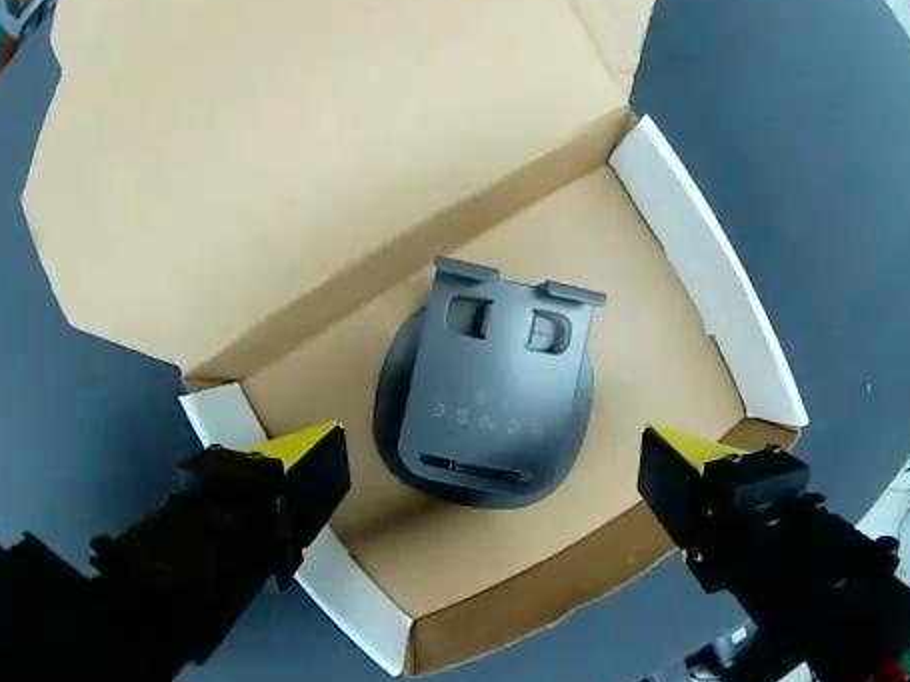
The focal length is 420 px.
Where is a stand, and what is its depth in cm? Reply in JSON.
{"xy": [487, 389], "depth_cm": 13.9}
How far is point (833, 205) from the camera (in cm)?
18.2
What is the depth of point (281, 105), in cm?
10.4
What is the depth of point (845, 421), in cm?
17.0
